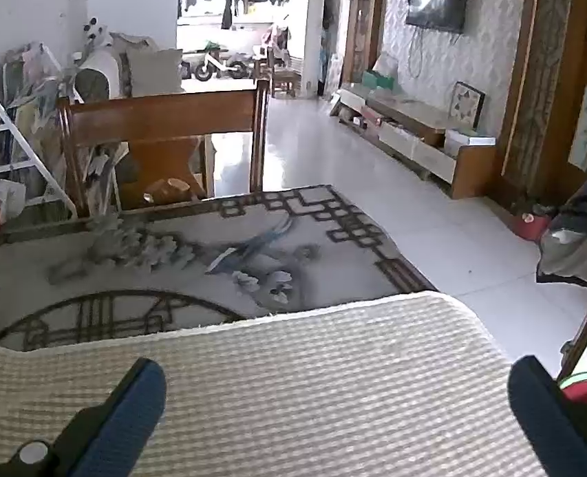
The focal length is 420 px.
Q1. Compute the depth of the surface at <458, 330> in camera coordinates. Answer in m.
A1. 0.50 meters

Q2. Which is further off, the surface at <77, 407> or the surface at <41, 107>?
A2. the surface at <41, 107>

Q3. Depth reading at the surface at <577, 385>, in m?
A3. 0.51 meters

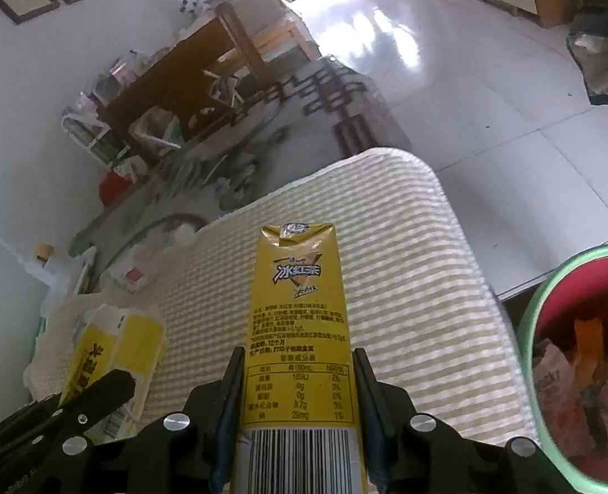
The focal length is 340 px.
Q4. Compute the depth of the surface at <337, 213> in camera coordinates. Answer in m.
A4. 0.35 meters

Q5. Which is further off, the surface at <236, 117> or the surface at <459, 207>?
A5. the surface at <459, 207>

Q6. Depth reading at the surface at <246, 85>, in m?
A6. 0.71 meters

